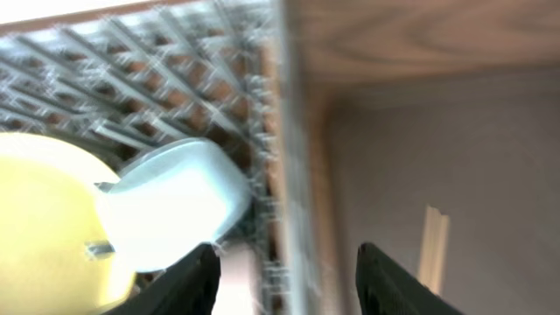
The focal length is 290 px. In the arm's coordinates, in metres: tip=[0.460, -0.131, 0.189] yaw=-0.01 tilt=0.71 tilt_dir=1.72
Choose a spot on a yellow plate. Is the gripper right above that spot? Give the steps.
Yellow plate: pixel (55, 283)
Where the gripper would land: (300, 242)
Gap right in the image ≈ -0.206 m
Gap up in the image ≈ -0.037 m
Image right, in the arm's axes = (cos(yaw), sin(yaw)) = (cos(-0.01), sin(-0.01)) = (1.000, -0.010)
Image up, in the arm's axes = (-sin(yaw), cos(yaw)) = (0.010, 1.000)
Move = gap right × image right + gap up × image up = -0.206 × (1.000, -0.010) + (-0.037) × (0.010, 1.000) = (-0.206, -0.035) m
New position = tip + move = (0.460, -0.131) + (-0.206, -0.035) = (0.254, -0.166) m
Distance to move = √((-0.206)² + (-0.035)²) = 0.209 m
Lined up (within 0.02 m)? 0.209 ≥ 0.02, so no
